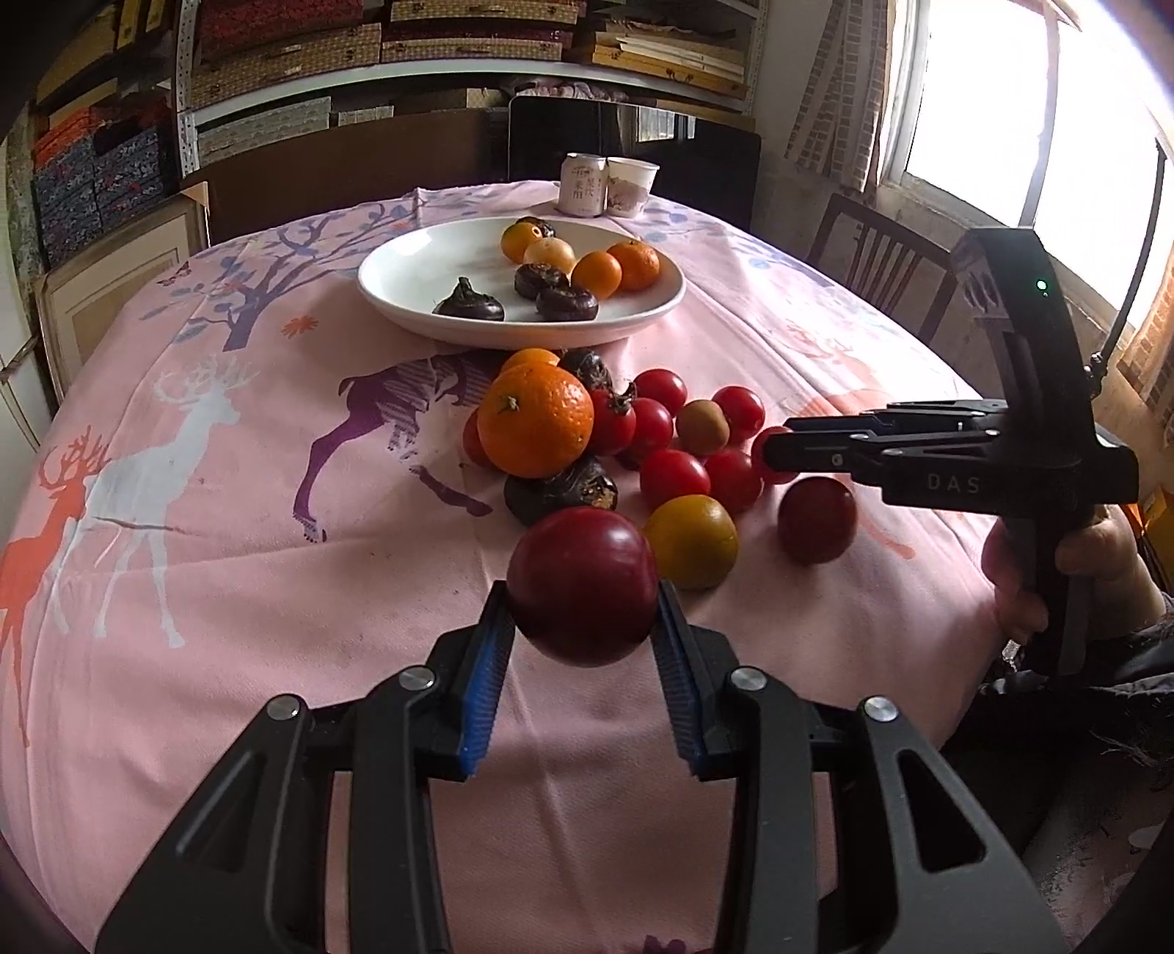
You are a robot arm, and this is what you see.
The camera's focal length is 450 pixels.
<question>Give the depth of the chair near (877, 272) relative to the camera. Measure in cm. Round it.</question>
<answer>about 77 cm</answer>
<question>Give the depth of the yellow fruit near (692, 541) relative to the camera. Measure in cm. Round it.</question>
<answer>about 16 cm</answer>
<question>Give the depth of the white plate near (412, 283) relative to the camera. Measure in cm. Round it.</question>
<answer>about 32 cm</answer>
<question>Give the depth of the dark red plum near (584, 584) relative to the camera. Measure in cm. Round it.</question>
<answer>about 10 cm</answer>
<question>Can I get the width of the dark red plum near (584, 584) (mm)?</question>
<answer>about 35 mm</answer>
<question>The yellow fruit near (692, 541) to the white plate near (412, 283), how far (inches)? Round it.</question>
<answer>about 12 in</answer>
